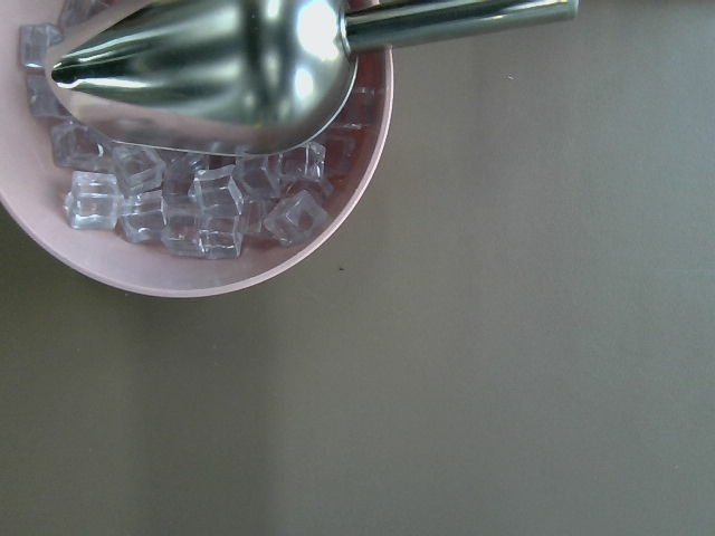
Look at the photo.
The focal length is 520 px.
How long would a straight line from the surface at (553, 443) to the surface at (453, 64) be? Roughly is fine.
The distance is about 0.26 meters.
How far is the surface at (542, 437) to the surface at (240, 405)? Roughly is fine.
0.20 meters
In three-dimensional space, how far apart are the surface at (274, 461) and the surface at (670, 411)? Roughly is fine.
roughly 0.27 meters
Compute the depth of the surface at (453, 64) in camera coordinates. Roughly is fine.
About 0.33 meters from the camera.
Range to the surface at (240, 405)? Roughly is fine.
The surface at (240, 405) sits about 0.35 meters away.
